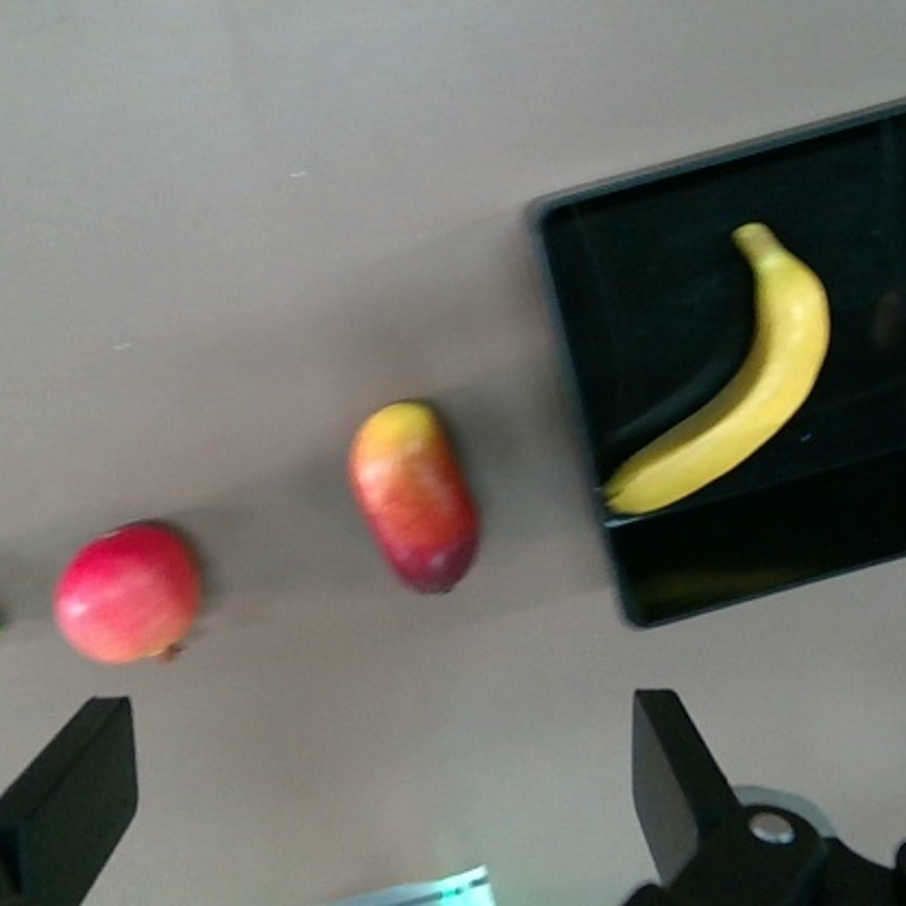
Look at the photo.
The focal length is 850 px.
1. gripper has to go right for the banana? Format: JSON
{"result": true}
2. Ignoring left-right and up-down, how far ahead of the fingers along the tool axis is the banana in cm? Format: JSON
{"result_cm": 33.4}
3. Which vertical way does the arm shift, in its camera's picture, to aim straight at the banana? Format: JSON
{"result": "up"}
